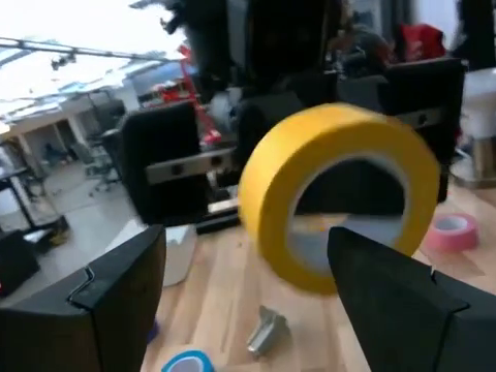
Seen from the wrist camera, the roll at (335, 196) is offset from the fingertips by 31 millimeters to the right.
